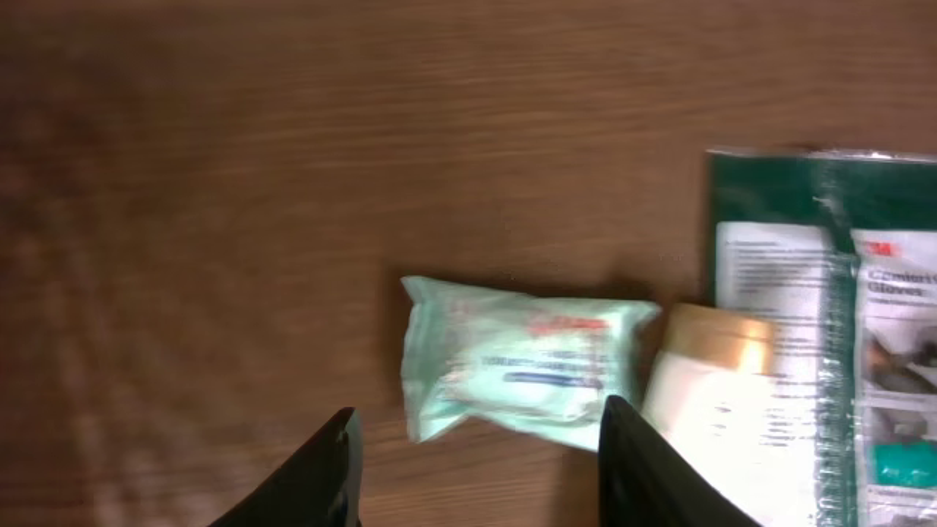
- If this photo were printed on thin paper and viewed from the back against a light, which side would the gold cap located at (713, 335) be on, right or left?
- Left
- If the image is cropped to the columns between its left edge and the gold cap located at (713, 335)'s center, is the packet located at (519, 359)'s center inside the crop?
- Yes
